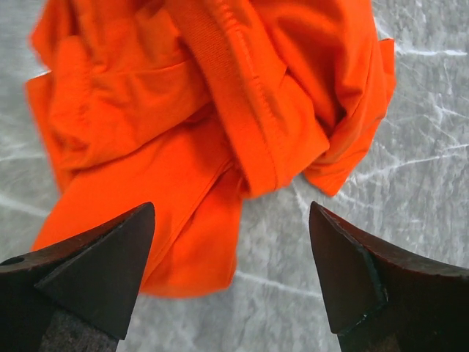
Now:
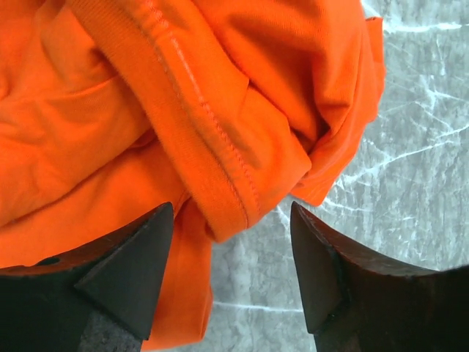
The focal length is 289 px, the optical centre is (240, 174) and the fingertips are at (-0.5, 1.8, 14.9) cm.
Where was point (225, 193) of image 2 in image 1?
[262, 153]
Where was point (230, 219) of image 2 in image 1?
[263, 177]
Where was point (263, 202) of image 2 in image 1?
[289, 165]
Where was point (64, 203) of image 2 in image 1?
[132, 158]
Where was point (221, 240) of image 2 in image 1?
[254, 195]
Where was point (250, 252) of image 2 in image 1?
[271, 231]
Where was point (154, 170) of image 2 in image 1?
[199, 144]
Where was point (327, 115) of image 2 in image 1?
[344, 102]
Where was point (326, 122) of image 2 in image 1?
[343, 108]
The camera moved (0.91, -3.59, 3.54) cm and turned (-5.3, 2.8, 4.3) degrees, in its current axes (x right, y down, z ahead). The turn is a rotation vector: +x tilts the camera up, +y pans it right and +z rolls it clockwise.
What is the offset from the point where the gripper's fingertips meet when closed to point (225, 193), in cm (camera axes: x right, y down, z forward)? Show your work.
In image 1: (262, 153)
Lens distortion: small
With the camera's turn undone = (262, 153) rotated by (5.3, -2.8, -4.3) degrees = (245, 125)
Disparity in y = 125 - 193 = -68 px
Pixels from centre = 125 - 174 = -49 px
Depth = (focal length × move down - pixels from centre × move ahead) / disparity = (289 × (-3.59) - (-49) × 3.54) / (-68) = (-1037.51 - (-173.46)) / (-68) = -864.05 / (-68) = 12.7 cm
Right of the camera = (x - centre x) × depth / focal length = (225 - 240) × 12.7 / 289 = -0.7 cm
Down from the camera = (y - centre y) × depth / focal length = (193 - 174) × 12.7 / 289 = 0.8 cm
Offset = (right, down, depth) - fingertips = (-0.7, 0.8, 12.7) - (-0.5, 1.8, 14.9) = (-0.2, -1.0, -2.2) cm
If I closed now, would that point be between the fingertips? no
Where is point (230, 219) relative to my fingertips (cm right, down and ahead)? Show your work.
In image 1: (263, 177)
Lens distortion: small
With the camera's turn undone = (263, 177) rotated by (5.3, -2.8, -4.3) degrees = (248, 149)
Disparity in y = 149 - 219 = -70 px
Pixels from centre = 149 - 174 = -25 px
Depth = (focal length × move down - pixels from centre × move ahead) / disparity = (289 × (-3.59) - (-25) × 3.54) / (-70) = (-1037.51 - (-88.5)) / (-70) = -949.01 / (-70) = 13.6 cm
Right of the camera = (x - centre x) × depth / focal length = (230 - 240) × 13.6 / 289 = -0.5 cm
Down from the camera = (y - centre y) × depth / focal length = (219 - 174) × 13.6 / 289 = 2.1 cm
Offset = (right, down, depth) - fingertips = (-0.5, 2.1, 13.6) - (-0.5, 1.8, 14.9) = (0.0, 0.3, -1.3) cm
If I closed now, would that point be between the fingertips? yes
